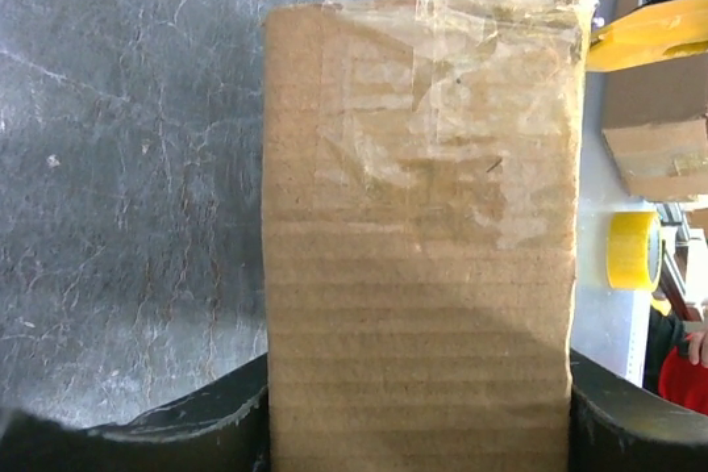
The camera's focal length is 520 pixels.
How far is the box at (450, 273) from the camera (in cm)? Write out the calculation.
Actual size ≈ 4.8 cm
Endpoints: (264, 269), (573, 276)
Size in pixels = √((573 - 264)² + (276 - 269)²) = 309 px
Distance from the camera = focal length · actual size / size in pixels = 520 · 4.8 / 309 = 8.1 cm
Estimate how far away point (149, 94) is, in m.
0.16
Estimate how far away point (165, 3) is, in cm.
16.4
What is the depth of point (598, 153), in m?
0.56
